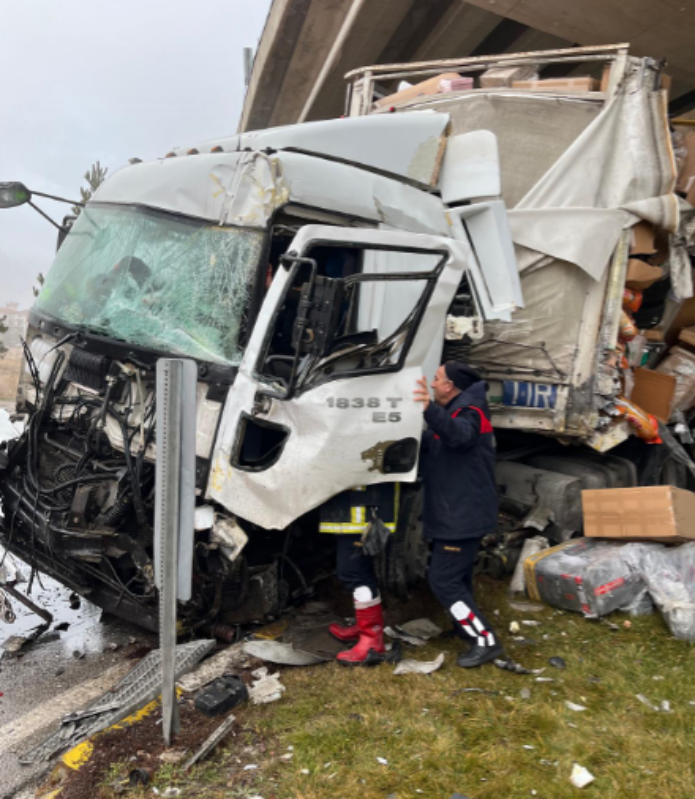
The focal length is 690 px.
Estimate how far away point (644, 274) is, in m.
4.773
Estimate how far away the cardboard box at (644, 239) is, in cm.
480.1
